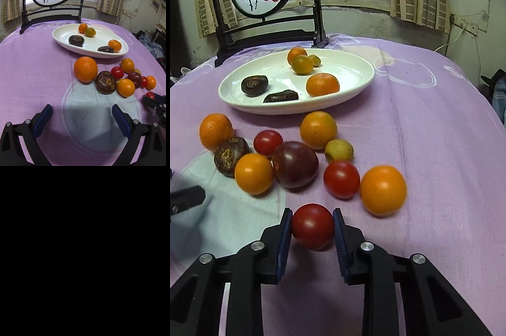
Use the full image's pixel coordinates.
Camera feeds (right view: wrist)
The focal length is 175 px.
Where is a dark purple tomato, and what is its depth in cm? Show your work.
Pixel: (295, 165)
Opposite edges: (291, 140), (300, 188)
Apparent size = sqrt((300 - 291)^2 + (188 - 140)^2) = 49 px
Actual size: about 3.8 cm
Depth = focal length * actual size / apparent size = 175 * 3.8 / 49 = 13.6 cm
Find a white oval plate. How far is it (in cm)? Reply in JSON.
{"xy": [349, 70], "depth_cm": 27.7}
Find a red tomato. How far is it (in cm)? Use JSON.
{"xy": [313, 225], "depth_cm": 10.4}
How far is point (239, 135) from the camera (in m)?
0.20
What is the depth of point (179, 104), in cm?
29.8
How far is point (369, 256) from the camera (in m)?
0.07
